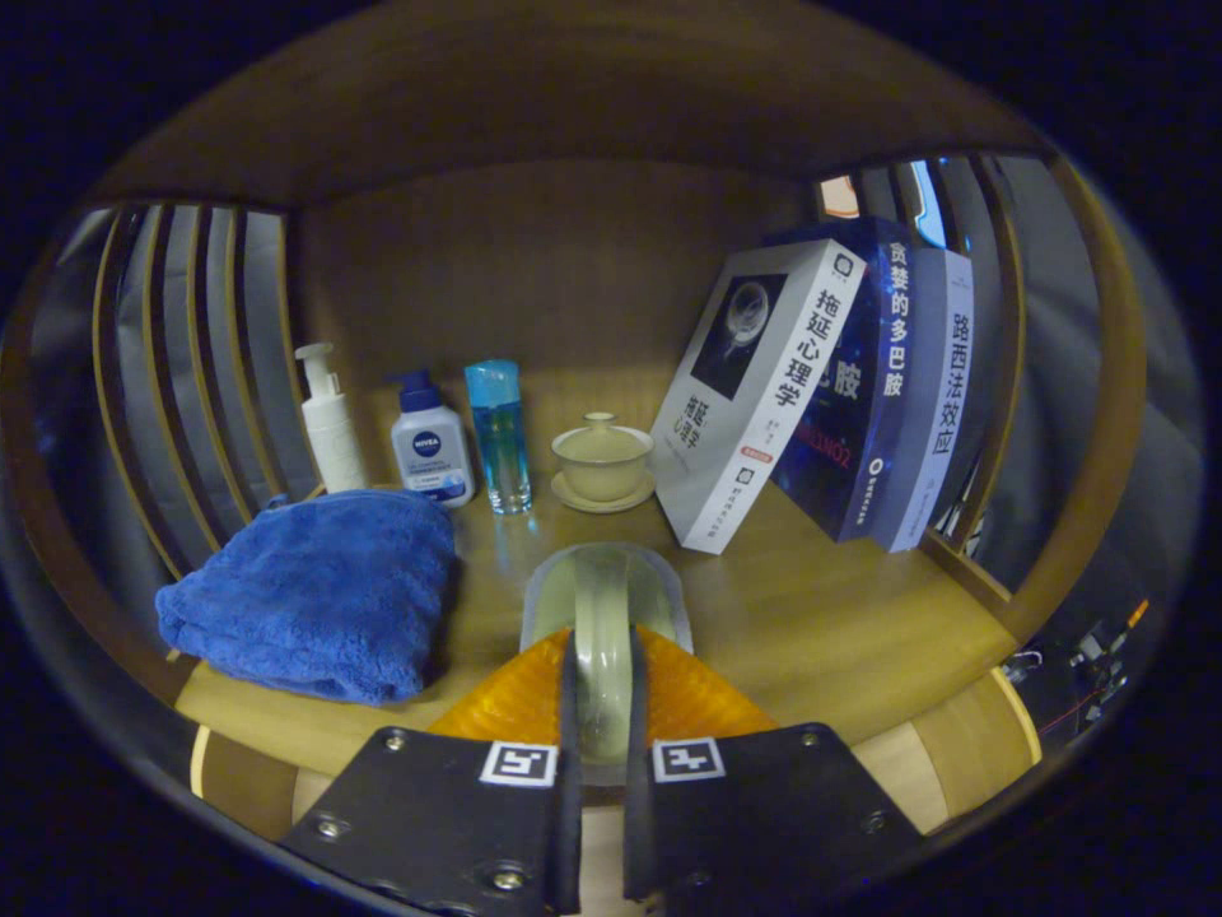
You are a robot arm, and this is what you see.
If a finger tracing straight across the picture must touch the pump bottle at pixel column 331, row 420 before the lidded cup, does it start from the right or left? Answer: left
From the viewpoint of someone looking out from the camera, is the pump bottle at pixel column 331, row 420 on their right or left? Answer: left
